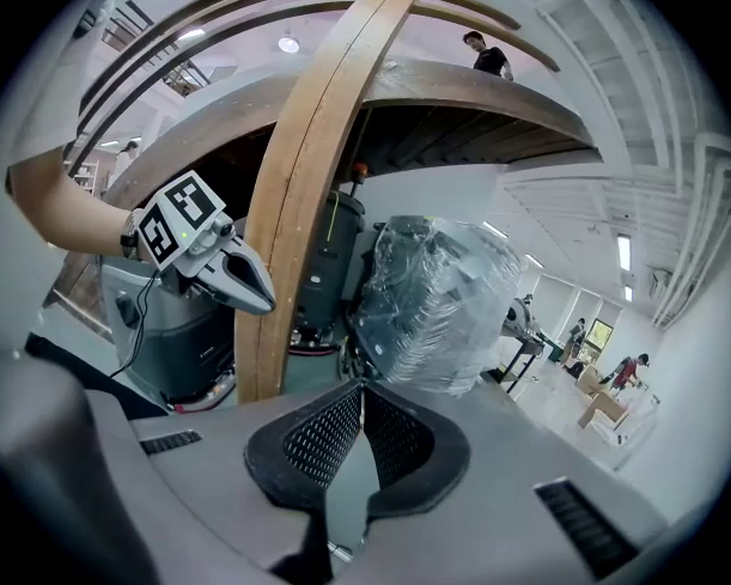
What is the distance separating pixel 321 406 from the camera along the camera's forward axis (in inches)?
2.89

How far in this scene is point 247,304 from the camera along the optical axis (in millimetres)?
203

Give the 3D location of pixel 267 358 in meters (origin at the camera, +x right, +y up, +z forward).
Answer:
(-0.288, -0.194, 0.475)

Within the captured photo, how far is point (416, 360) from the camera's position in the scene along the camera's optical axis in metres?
0.72

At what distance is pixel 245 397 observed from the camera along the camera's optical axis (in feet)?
1.69

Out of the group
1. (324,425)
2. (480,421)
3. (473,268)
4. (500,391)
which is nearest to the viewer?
(324,425)

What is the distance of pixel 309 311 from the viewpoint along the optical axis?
43.11 inches

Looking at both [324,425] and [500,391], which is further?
[500,391]

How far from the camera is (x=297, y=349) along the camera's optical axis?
1.10m

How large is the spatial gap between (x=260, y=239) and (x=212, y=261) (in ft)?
0.71

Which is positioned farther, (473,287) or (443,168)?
(443,168)

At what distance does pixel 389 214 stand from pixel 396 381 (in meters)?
1.51

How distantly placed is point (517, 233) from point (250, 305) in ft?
18.09

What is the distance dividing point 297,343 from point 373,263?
0.71 metres

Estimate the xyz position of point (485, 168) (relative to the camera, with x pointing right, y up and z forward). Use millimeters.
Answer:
(1474, 1526, 1719)

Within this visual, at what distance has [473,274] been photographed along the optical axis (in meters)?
0.61

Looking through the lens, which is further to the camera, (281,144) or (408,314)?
(408,314)

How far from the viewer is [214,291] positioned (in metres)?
0.18

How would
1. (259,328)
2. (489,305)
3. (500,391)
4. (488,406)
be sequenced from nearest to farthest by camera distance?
(259,328) → (489,305) → (488,406) → (500,391)

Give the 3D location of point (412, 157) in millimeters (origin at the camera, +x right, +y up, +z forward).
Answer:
(395, 1137, 1285)

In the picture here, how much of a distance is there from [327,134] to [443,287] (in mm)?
599

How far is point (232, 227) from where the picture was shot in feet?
0.68

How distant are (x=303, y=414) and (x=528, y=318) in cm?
254.9
